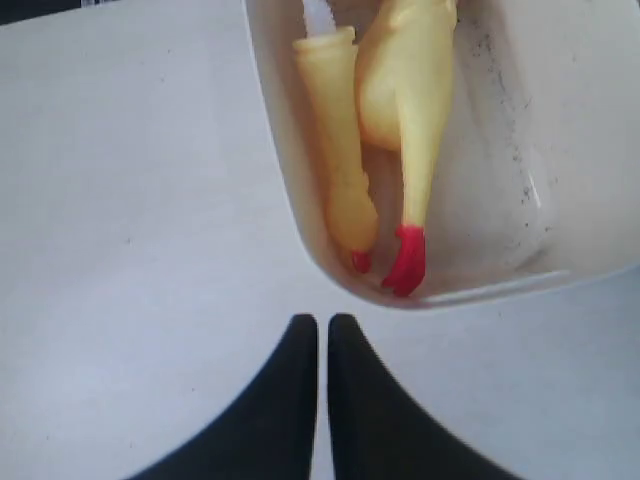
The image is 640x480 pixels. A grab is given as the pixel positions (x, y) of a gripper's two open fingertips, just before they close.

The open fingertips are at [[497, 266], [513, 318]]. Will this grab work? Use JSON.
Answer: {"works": true}

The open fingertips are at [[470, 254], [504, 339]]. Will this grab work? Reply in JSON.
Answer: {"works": true}

